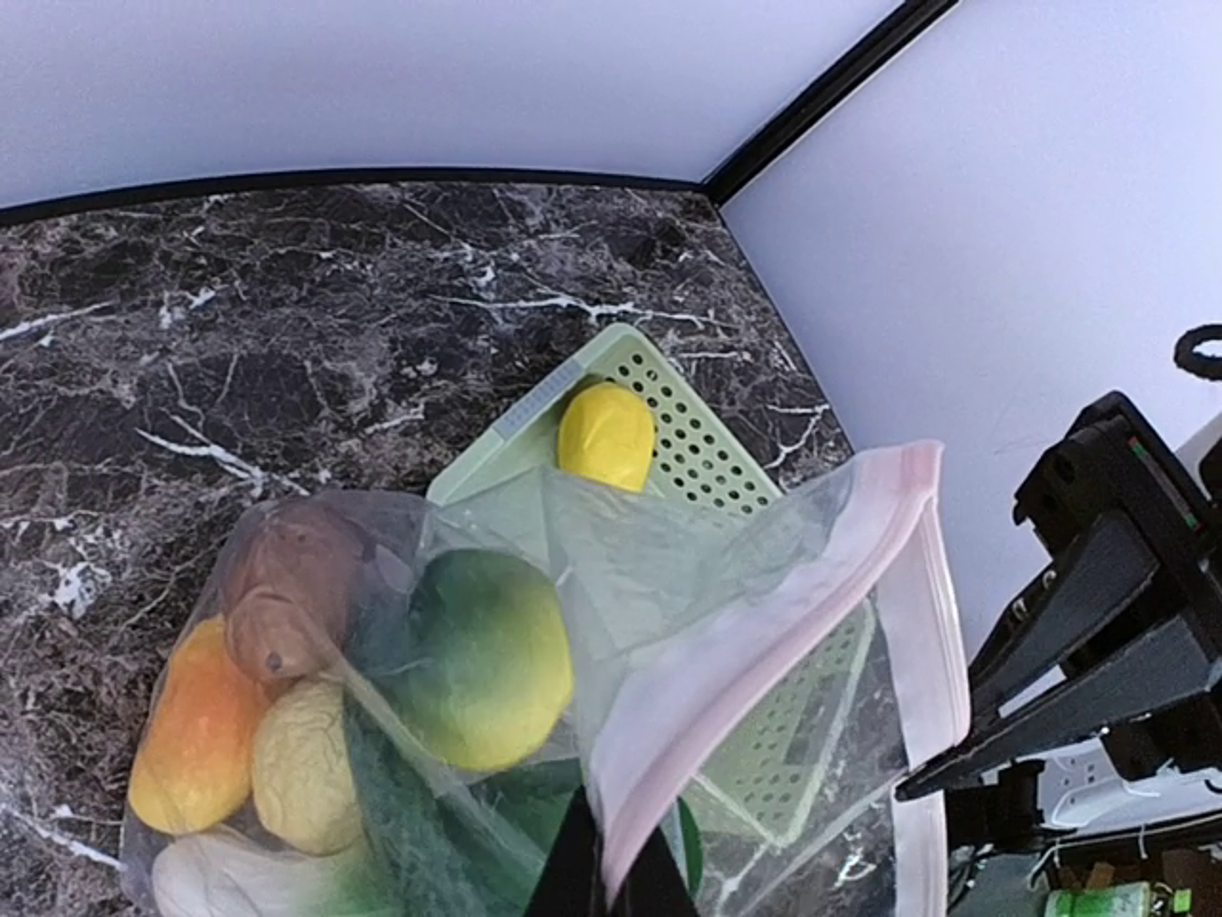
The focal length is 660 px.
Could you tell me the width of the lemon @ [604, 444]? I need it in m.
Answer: 0.061 m
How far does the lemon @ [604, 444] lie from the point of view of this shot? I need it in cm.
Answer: 41.3 cm
